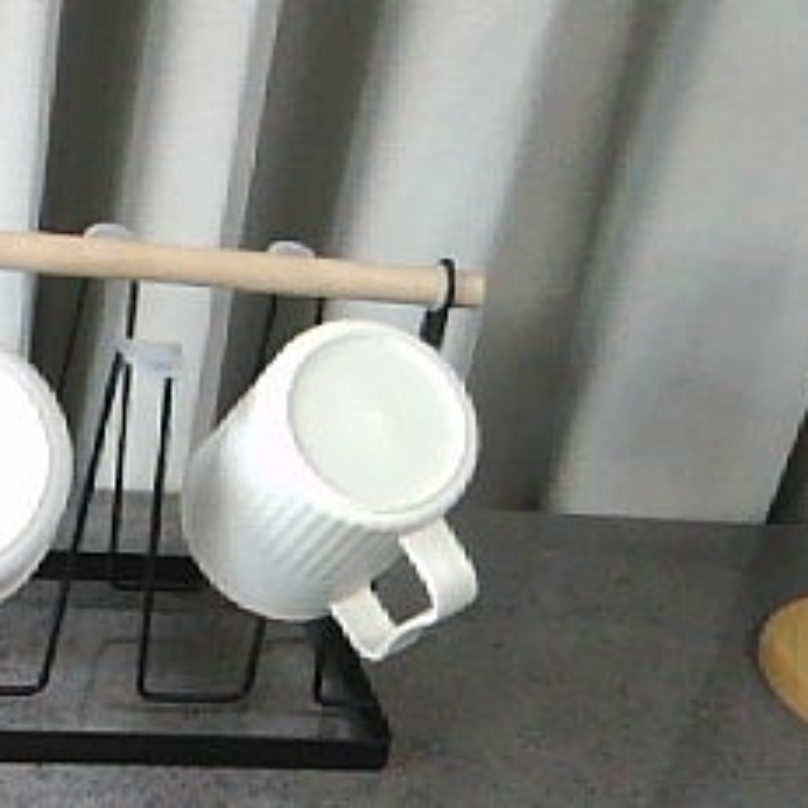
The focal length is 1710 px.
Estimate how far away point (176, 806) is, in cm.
61.3
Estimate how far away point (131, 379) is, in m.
0.65
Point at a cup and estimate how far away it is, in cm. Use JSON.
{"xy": [334, 473], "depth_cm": 55.6}
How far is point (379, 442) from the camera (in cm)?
56.3
